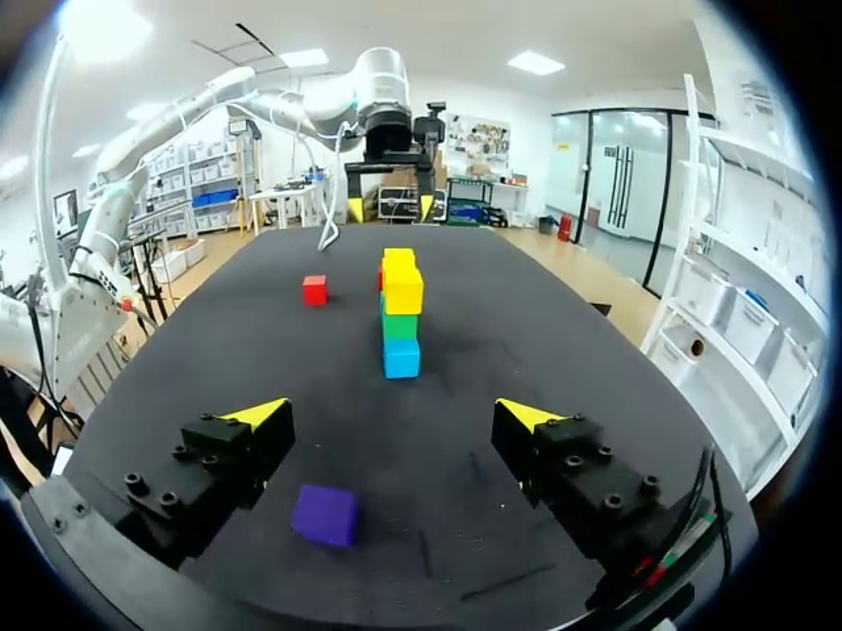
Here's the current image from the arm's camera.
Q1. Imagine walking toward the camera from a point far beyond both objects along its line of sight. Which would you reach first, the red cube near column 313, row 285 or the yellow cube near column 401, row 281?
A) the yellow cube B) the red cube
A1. B

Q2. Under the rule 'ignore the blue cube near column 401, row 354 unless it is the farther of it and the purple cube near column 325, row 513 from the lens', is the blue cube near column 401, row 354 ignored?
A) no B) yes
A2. A

